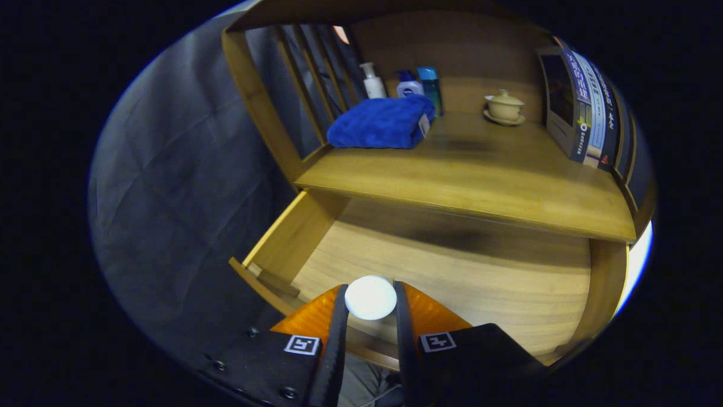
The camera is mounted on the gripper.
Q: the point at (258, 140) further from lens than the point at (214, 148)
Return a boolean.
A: true
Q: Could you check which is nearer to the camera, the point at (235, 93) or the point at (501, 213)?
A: point at (501, 213)
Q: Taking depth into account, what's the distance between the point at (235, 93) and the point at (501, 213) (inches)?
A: 38.8
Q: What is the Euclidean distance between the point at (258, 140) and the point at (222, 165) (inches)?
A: 8.5
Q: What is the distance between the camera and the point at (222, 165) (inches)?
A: 24.2
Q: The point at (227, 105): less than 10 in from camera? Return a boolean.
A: false
